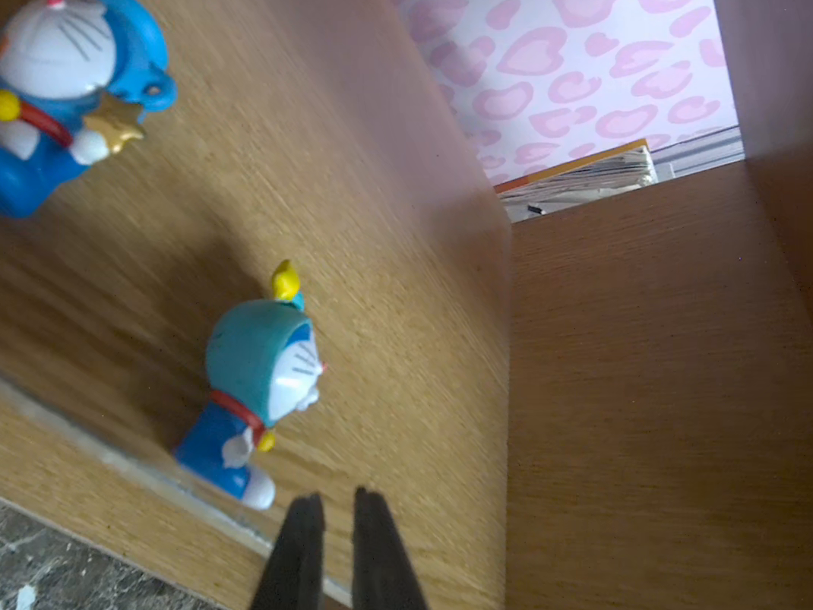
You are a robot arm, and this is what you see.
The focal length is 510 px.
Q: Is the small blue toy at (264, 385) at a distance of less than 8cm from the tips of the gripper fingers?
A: yes
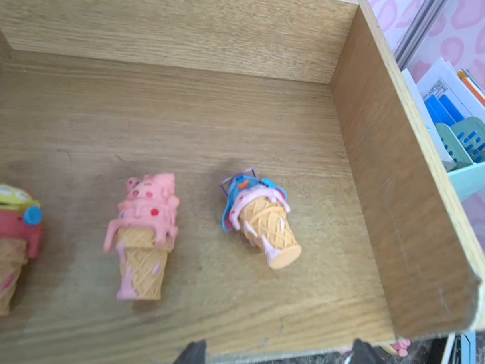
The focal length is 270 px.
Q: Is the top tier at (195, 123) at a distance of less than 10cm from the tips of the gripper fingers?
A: no
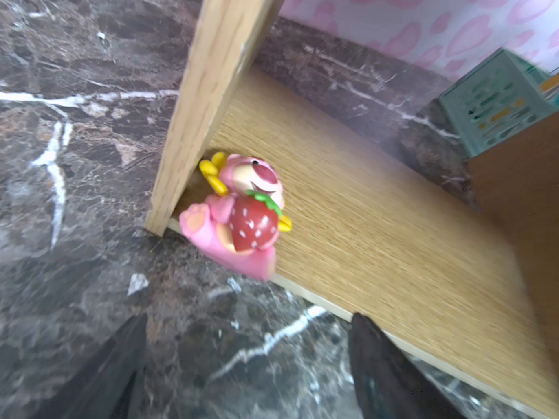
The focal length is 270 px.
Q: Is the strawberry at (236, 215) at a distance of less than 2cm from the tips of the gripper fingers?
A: no
